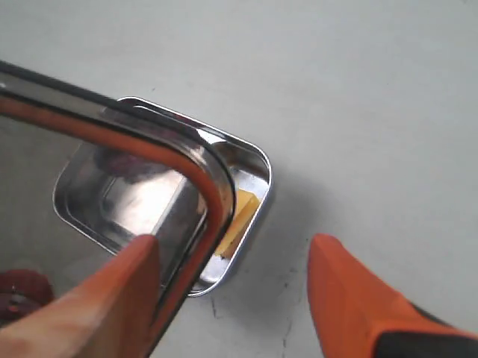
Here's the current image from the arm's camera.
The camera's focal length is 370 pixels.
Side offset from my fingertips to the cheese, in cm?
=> right by 1.1
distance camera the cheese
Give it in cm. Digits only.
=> 35.0
